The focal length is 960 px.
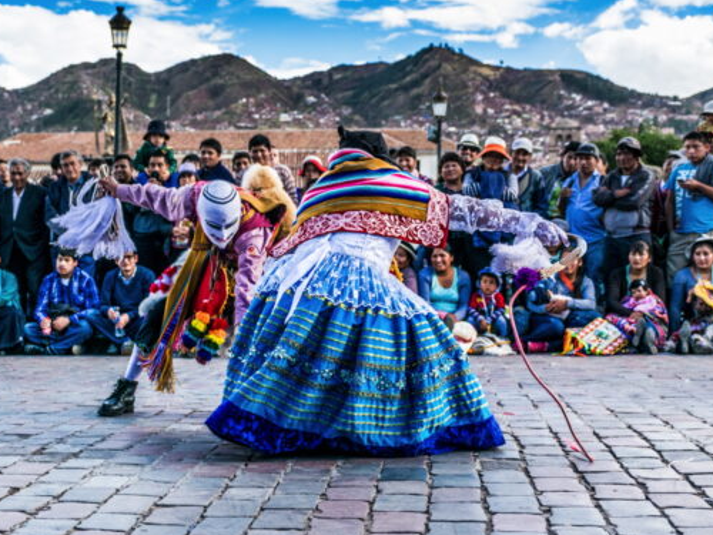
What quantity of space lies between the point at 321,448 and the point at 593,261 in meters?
6.27

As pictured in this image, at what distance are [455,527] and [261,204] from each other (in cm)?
307

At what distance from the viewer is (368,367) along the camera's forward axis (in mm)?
4901

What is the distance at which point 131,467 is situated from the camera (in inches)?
184

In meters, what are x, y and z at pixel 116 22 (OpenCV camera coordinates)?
(-3.78, -3.86, 15.08)

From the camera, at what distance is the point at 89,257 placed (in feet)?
35.4

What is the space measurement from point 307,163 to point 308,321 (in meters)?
5.80

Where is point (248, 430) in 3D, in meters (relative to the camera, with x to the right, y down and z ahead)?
(-0.55, 0.83, 4.92)

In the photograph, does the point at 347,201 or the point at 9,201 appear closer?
the point at 347,201

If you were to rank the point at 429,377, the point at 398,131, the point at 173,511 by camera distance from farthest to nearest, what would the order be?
1. the point at 398,131
2. the point at 429,377
3. the point at 173,511

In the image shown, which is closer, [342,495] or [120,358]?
[342,495]

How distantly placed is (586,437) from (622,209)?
541 cm

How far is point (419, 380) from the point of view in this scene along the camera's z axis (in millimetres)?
4969

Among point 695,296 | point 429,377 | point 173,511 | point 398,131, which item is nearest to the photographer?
point 173,511

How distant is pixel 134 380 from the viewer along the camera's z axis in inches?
246

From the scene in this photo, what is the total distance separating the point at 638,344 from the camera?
10083 millimetres

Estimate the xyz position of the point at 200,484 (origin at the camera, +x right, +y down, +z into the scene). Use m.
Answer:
(-0.70, 0.98, 4.32)

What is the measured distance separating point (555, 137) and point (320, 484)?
254 ft

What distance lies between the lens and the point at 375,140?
535 cm

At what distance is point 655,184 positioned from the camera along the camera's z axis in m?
10.4

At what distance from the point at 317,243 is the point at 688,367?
485 cm

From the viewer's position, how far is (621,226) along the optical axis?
34.0ft
